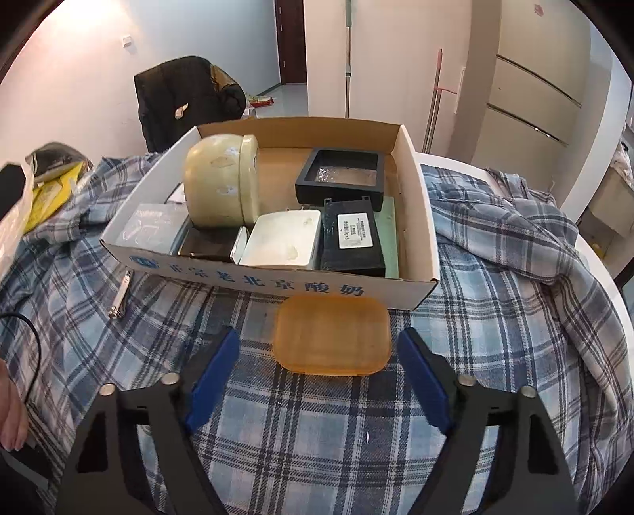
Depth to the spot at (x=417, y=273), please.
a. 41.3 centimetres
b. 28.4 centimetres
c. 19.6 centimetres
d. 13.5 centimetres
d. 13.5 centimetres
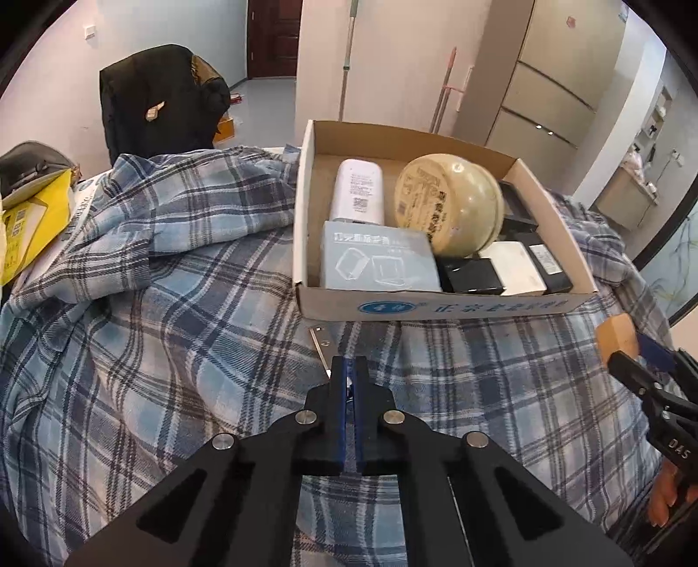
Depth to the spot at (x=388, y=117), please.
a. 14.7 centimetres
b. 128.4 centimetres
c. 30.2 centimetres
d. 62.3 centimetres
b. 128.4 centimetres
